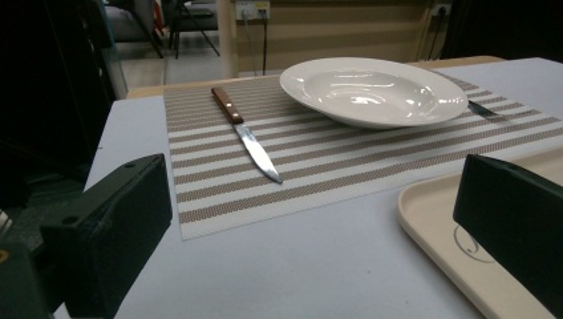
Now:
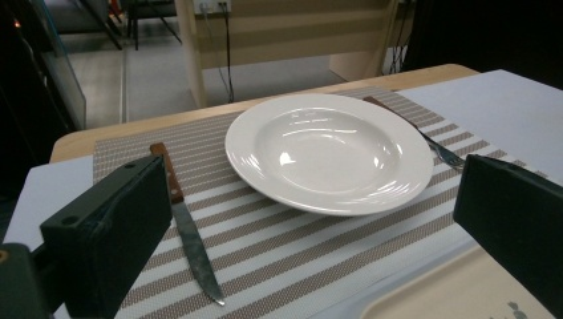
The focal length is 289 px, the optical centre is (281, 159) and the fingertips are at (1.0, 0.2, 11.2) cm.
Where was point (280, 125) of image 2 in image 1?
[326, 78]
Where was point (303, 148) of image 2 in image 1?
[347, 93]
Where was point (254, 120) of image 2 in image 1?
[303, 72]
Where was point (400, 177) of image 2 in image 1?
[435, 109]
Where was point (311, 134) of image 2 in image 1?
[353, 87]
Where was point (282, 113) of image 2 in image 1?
[327, 70]
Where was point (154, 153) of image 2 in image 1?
[216, 94]
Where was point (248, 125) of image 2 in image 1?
[299, 74]
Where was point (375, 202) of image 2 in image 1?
[411, 120]
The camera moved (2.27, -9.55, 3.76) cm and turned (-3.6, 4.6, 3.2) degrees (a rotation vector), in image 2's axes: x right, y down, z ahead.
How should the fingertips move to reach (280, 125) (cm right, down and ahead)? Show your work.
In image 1: (326, 78)
Lens distortion: small
Without the rotation = (326, 78) rotated by (3.6, -4.6, -3.2) degrees = (298, 57)
Disparity in y = 57 - 125 = -68 px
Pixels from centre = 57 - 159 = -102 px
Depth = (focal length * move down - pixels from centre * move ahead) / disparity = (289 * (-9.55) - (-102) * 3.76) / (-68) = (-2759.95 - (-383.52)) / (-68) = -2376.43 / (-68) = 34.9 cm
Right of the camera = (x - centre x) * depth / focal length = (280 - 281) * 34.9 / 289 = -0.1 cm
Down from the camera = (y - centre y) * depth / focal length = (125 - 159) * 34.9 / 289 = -4.1 cm
Offset = (right, down, depth) - fingertips = (-0.1, -4.1, 34.9) - (1.0, 0.2, 11.2) = (-1.1, -4.3, 23.7) cm
Between the fingers? no
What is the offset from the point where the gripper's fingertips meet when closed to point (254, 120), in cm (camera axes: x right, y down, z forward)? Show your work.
In image 1: (303, 72)
Lens distortion: small
Without the rotation = (303, 72) rotated by (3.6, -4.6, -3.2) degrees = (274, 52)
Disparity in y = 52 - 120 = -68 px
Pixels from centre = 52 - 159 = -107 px
Depth = (focal length * move down - pixels from centre * move ahead) / disparity = (289 * (-9.55) - (-107) * 3.76) / (-68) = (-2759.95 - (-402.32)) / (-68) = -2357.63 / (-68) = 34.7 cm
Right of the camera = (x - centre x) * depth / focal length = (254 - 281) * 34.7 / 289 = -3.2 cm
Down from the camera = (y - centre y) * depth / focal length = (120 - 159) * 34.7 / 289 = -4.7 cm
Offset = (right, down, depth) - fingertips = (-3.2, -4.7, 34.7) - (1.0, 0.2, 11.2) = (-4.2, -4.9, 23.5) cm
Between the fingers? no
